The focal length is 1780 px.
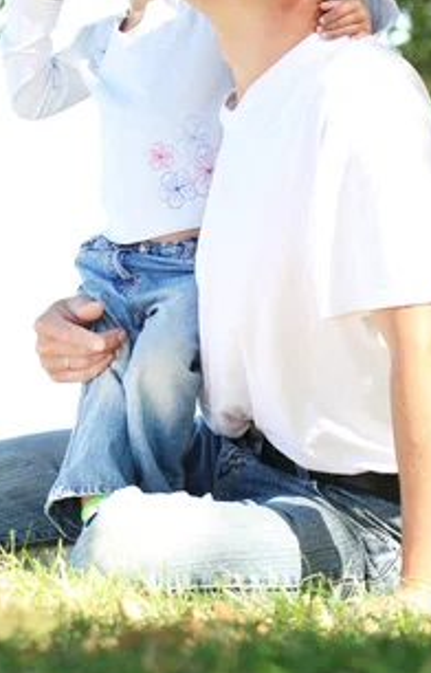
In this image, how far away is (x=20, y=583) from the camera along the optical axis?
3.82m

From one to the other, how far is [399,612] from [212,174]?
1.74 metres

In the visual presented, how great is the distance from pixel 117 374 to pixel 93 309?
0.21m

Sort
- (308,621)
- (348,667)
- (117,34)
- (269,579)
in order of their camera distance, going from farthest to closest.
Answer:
(117,34) > (269,579) > (308,621) > (348,667)

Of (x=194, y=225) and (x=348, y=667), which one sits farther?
(x=194, y=225)

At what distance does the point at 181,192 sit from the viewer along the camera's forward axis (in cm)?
488

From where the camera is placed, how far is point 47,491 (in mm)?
4967

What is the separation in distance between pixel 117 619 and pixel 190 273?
5.54 feet

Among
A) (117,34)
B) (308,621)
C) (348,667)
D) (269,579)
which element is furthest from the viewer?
(117,34)

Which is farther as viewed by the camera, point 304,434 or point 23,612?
point 304,434

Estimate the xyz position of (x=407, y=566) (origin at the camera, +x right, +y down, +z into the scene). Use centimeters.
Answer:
(43, 51, 396)

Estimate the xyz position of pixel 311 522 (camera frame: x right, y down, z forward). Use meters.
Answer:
(0.23, 0.44, 4.27)

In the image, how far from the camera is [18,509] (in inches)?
196

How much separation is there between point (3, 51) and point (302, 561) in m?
1.93

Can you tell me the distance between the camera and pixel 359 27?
457 centimetres

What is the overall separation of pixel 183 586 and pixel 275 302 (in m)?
0.74

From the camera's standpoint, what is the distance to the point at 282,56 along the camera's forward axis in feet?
15.1

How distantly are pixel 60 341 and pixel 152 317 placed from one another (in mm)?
266

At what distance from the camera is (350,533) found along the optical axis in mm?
4365

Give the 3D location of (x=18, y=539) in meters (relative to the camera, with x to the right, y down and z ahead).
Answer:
(-0.55, 0.57, 5.02)

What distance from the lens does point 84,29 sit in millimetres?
5382

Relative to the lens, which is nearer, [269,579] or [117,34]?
[269,579]

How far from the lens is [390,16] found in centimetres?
472
